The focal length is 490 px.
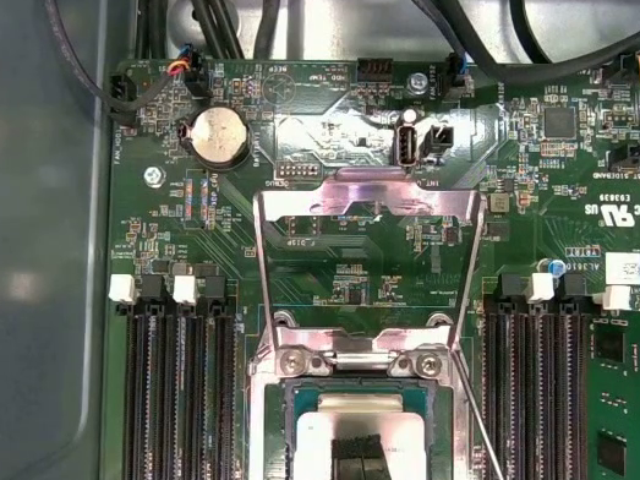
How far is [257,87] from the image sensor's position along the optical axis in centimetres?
18.0

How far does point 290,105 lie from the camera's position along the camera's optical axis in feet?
0.586

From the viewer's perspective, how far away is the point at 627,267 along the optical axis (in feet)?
0.558

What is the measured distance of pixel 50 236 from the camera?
0.145 m

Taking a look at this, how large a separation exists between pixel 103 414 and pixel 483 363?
0.134 meters

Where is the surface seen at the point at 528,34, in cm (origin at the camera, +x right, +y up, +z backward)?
(7.8, 7.7, -18.2)

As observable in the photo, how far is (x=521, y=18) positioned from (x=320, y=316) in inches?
5.33

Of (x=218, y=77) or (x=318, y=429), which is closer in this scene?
(x=318, y=429)

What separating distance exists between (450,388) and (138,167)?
0.136m

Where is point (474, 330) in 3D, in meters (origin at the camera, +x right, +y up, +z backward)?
(0.054, -0.032, -0.168)

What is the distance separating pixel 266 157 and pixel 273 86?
27 mm

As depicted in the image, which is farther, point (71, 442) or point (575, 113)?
point (575, 113)

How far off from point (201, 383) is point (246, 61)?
11.7 centimetres

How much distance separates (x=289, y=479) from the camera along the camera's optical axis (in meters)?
0.163

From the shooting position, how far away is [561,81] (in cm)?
17.8

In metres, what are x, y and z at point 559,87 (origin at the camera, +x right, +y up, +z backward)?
(0.088, 0.056, -0.177)

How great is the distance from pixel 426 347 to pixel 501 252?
43 millimetres

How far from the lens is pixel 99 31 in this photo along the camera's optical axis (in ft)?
0.571

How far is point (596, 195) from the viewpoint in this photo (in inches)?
6.81

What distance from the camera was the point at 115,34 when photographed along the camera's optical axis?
0.600 ft
